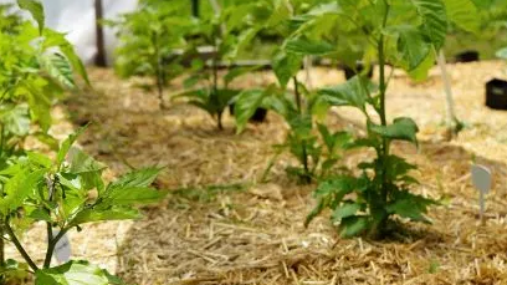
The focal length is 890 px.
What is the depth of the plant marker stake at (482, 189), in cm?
258.6
